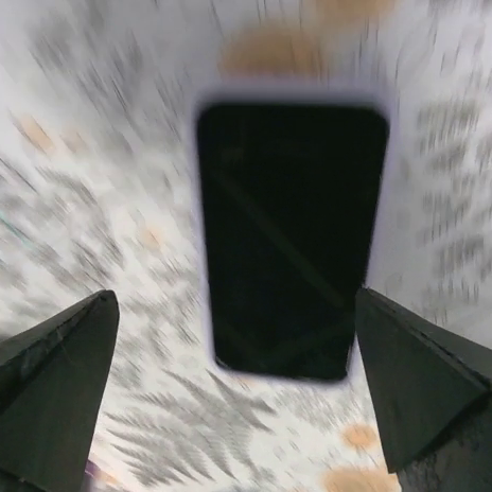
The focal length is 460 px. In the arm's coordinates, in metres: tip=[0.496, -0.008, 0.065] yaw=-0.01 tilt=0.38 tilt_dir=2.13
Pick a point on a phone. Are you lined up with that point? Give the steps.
Phone: pixel (291, 141)
Going straight down, the gripper lands at: (263, 220)
Offset right in the picture ≈ 0.010 m
Offset up in the picture ≈ 0.035 m
Picture right, in the arm's axes = (cos(yaw), sin(yaw)) = (cos(-0.01), sin(-0.01)) = (1.000, -0.010)
Picture up, in the arm's axes = (-sin(yaw), cos(yaw)) = (0.010, 1.000)
Move = offset right × picture right + offset up × picture up = 0.010 × (1.000, -0.010) + 0.035 × (0.010, 1.000) = (0.010, 0.035) m
New position = tip + move = (0.496, -0.008) + (0.010, 0.035) = (0.506, 0.027) m
Length of the move = √(0.010² + 0.035²) = 0.036 m
Lined up (within 0.02 m)? 0.036 ≥ 0.02, so no
